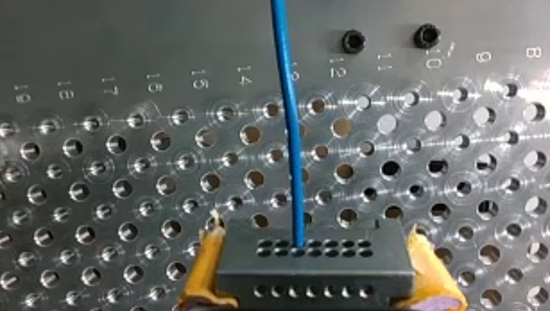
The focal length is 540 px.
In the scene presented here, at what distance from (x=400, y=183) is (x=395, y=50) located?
5.6 cm

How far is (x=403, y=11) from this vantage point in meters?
0.222

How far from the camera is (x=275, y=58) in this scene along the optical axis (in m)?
0.232

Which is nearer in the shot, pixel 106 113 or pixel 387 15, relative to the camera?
pixel 387 15

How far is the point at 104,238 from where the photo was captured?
0.824 ft

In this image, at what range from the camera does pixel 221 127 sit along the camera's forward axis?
0.781 ft

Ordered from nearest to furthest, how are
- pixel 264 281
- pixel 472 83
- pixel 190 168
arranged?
pixel 264 281
pixel 472 83
pixel 190 168

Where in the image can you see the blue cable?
(287, 77)

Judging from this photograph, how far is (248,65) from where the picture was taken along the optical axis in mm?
233

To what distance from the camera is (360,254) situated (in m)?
0.112

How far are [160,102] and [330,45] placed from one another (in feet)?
0.256

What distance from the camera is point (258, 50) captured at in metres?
0.232

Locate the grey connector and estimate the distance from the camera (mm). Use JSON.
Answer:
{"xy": [316, 267], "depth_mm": 108}

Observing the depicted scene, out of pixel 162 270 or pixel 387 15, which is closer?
pixel 387 15

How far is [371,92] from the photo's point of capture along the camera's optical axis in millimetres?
228

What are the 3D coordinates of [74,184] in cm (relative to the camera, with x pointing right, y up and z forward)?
(-9.0, -1.3, 25.0)

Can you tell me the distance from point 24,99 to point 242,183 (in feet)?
0.340

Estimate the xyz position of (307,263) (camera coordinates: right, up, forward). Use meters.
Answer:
(0.007, -0.022, 0.109)

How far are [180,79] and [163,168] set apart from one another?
0.132ft
